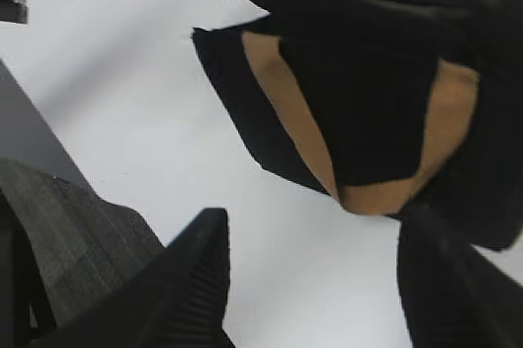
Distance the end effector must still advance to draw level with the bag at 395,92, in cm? 19.6 centimetres
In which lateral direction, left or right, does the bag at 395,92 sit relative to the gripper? right
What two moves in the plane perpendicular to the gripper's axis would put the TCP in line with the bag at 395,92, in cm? right by 5.6 centimetres; down by 2.6 centimetres
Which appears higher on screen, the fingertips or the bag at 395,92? the bag at 395,92
